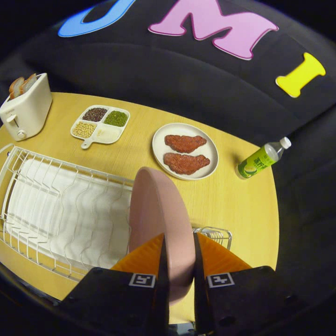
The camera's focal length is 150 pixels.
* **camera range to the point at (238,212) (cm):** 38.8
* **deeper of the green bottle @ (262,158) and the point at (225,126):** point at (225,126)
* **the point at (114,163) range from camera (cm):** 37.5
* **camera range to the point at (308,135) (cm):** 54.7
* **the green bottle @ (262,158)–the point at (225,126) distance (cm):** 37.2
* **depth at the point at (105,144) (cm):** 40.0
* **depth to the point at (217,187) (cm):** 41.4
